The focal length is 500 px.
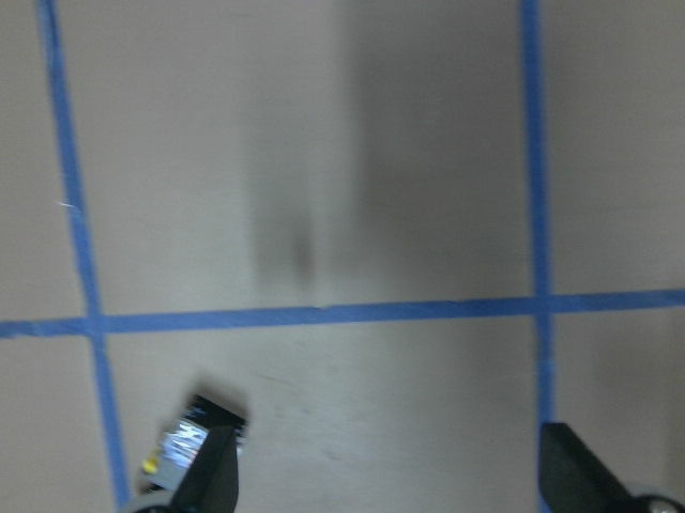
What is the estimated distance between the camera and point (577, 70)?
0.25 meters

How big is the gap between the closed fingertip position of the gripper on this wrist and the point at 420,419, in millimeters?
126

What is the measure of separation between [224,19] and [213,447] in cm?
20.7

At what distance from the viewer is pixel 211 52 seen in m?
0.25

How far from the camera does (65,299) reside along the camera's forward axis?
0.27 meters

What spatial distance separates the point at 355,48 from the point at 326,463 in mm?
225

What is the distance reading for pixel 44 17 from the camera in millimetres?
247

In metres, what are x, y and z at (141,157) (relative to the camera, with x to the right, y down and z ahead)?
(-0.106, -0.052, 0.258)

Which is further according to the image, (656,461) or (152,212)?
(656,461)

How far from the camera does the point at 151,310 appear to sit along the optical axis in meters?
0.27

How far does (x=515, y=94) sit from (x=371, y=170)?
0.269ft

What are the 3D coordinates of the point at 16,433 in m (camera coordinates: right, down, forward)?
(-0.186, 0.099, 0.279)

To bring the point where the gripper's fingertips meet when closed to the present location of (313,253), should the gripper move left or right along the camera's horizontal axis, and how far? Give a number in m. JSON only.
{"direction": "left", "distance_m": 0.030}

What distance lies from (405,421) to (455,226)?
0.11 meters

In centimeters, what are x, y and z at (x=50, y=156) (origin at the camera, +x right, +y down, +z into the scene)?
(-15.3, -5.3, 25.7)

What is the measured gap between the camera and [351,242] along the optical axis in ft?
0.86

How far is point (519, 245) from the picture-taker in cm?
26.4

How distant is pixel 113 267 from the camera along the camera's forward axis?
0.873 feet

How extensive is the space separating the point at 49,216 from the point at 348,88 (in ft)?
0.56

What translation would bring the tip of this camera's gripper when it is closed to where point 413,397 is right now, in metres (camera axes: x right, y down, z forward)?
(0.026, 0.020, 0.116)

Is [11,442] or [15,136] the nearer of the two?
[15,136]

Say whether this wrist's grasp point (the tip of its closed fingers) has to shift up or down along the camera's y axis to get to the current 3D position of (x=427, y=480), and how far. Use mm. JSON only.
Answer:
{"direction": "down", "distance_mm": 70}

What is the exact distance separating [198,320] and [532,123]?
20.4 cm

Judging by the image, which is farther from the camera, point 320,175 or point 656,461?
point 656,461

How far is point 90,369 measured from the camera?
0.898 feet
